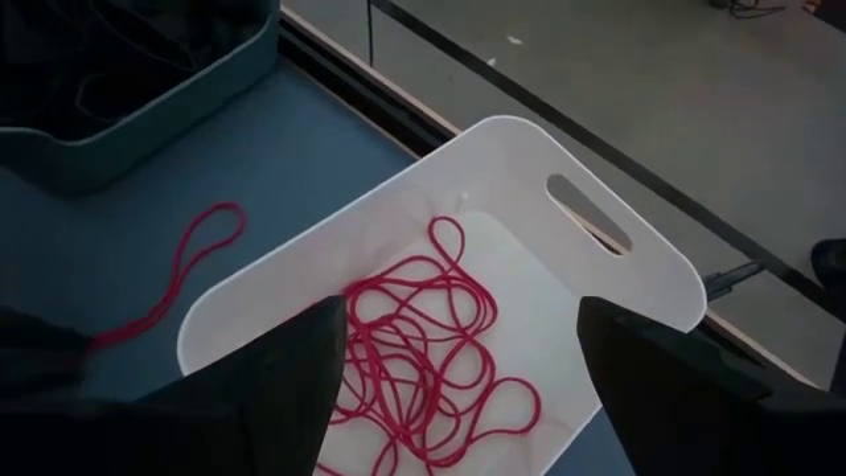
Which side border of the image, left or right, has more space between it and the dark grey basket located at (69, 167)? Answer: Right.
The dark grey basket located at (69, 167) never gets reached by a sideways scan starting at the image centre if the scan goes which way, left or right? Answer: Right.
